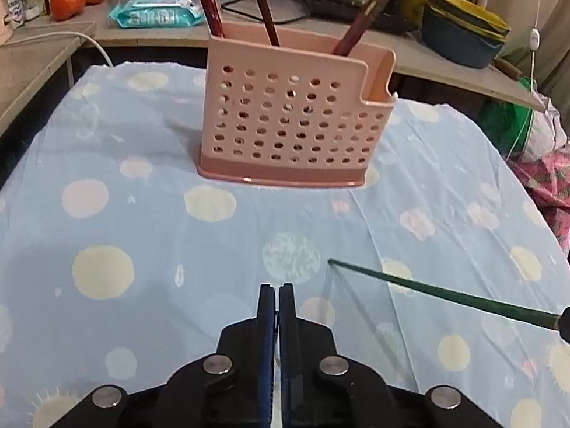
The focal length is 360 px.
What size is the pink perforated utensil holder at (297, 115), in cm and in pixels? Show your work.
Real size: about 15.8 cm
Opposite edges: (292, 185), (306, 32)
Size in pixels = sqrt((306 - 292)^2 + (185 - 32)^2) = 154 px
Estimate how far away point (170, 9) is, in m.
0.59
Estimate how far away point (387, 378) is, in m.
0.24
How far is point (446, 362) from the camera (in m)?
0.25
